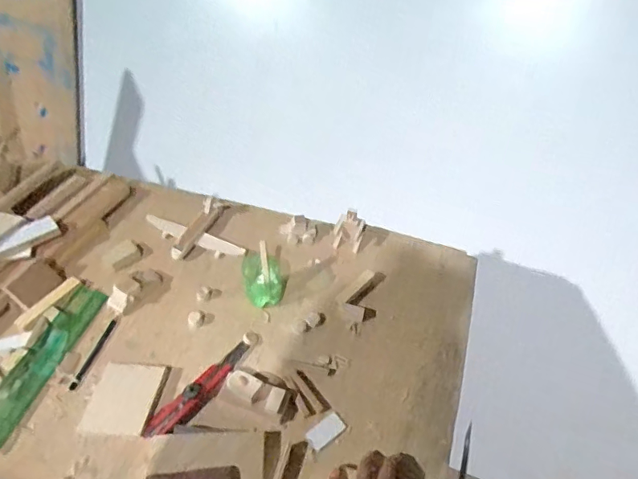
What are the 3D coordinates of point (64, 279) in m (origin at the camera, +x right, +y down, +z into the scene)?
(-0.416, 0.065, 0.792)

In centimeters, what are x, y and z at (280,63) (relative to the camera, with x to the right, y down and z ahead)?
(-10.0, -44.9, 123.7)

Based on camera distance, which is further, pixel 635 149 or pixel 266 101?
pixel 266 101

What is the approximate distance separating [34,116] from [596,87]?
54.49 inches

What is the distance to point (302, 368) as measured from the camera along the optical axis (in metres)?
0.676

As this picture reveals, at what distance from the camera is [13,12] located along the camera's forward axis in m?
1.151

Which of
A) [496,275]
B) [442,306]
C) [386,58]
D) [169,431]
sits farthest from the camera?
[386,58]

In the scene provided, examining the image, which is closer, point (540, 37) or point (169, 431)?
point (169, 431)

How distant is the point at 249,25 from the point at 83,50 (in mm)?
418

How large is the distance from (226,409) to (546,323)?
0.832 m

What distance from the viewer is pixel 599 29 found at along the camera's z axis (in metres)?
1.080

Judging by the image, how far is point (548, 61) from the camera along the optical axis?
1127 millimetres

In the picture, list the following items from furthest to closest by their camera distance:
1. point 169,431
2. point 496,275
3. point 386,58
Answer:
point 386,58 → point 496,275 → point 169,431

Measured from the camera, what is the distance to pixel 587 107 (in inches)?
44.38

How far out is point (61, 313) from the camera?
2.378 ft

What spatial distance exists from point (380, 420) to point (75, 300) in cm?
49.0

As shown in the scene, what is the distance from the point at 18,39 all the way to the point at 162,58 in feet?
1.136

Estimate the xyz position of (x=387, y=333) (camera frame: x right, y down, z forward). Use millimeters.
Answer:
(102, 140, 719)

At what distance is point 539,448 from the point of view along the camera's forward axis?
3.919 ft

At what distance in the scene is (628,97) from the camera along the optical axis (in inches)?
43.06

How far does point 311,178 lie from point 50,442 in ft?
3.052

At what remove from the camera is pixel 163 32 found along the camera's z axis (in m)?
1.207

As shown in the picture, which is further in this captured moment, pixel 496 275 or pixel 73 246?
pixel 496 275
